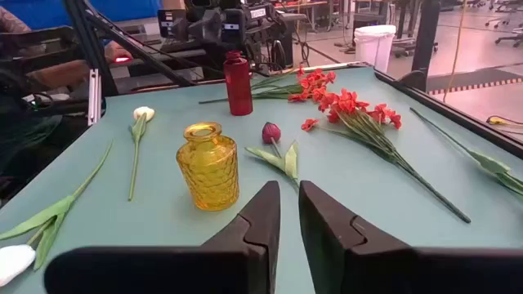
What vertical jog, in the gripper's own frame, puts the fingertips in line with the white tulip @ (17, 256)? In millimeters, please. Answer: down by 139
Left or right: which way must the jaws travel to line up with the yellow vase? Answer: left
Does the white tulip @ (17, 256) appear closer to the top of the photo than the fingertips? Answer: no
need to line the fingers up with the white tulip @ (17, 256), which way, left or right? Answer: left
